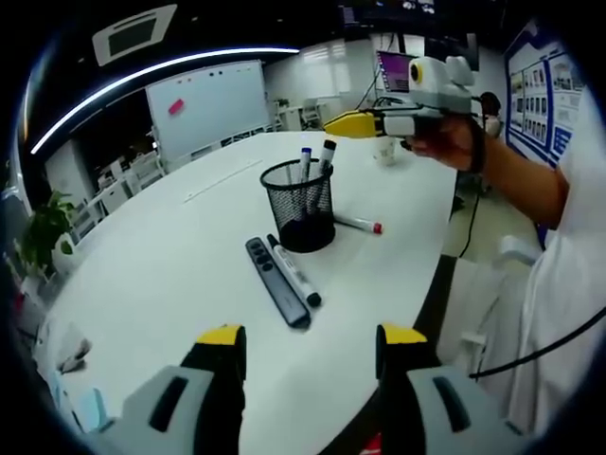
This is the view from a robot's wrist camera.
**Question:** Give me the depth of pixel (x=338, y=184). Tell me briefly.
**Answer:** Estimated at 40.7 cm.

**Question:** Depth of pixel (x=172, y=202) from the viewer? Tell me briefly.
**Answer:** I'd say 50.6 cm.

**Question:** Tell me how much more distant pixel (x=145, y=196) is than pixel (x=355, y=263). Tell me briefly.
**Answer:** Something like 42.7 cm.

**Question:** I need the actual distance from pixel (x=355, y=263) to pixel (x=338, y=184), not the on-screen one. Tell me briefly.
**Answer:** roughly 22.0 cm

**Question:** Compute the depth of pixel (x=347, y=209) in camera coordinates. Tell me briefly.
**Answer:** The depth is 32.9 cm.

